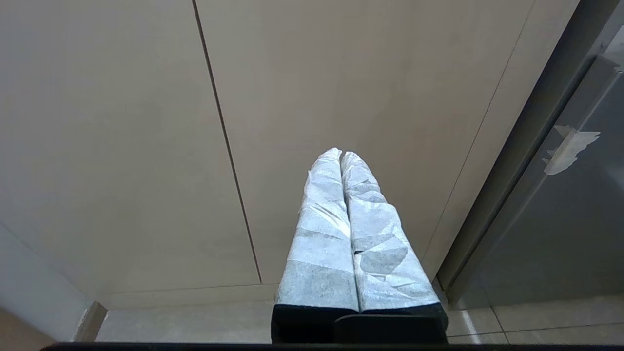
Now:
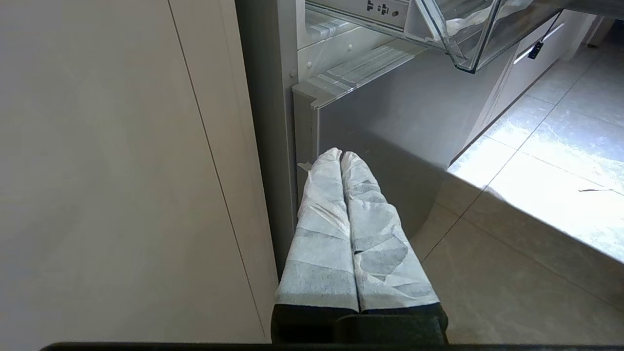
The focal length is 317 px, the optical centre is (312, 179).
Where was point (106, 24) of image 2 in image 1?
out of view
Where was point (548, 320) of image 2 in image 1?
out of view
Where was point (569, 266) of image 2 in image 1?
out of view
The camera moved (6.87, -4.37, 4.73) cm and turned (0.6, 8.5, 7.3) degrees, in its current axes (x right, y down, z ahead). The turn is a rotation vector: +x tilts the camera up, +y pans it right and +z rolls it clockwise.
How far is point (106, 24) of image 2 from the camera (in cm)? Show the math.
Match in image 1: out of view, so can't triangulate
Estimated depth ≈ 28.4 cm
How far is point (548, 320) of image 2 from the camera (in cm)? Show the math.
Match in image 1: out of view, so can't triangulate
Estimated depth ≈ 86.9 cm
